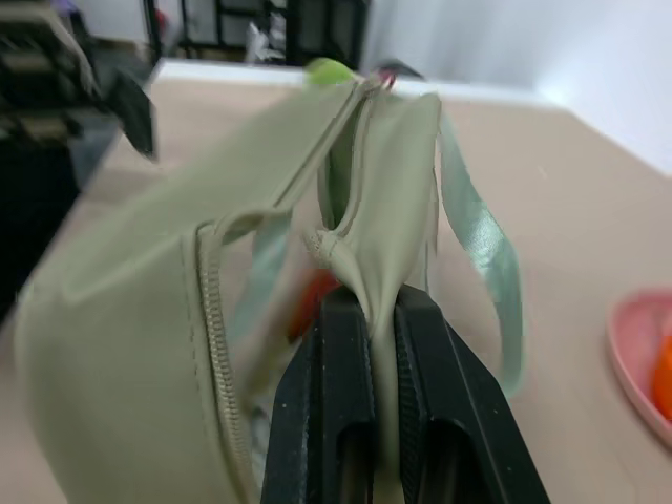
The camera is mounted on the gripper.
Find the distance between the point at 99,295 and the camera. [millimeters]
About 85 millimeters.
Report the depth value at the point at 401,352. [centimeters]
About 7 centimeters.
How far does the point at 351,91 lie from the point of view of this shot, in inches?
About 6 inches.
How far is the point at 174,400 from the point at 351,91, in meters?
About 0.12 meters.
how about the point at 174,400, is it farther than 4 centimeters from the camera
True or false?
True.
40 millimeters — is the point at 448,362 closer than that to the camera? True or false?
False.
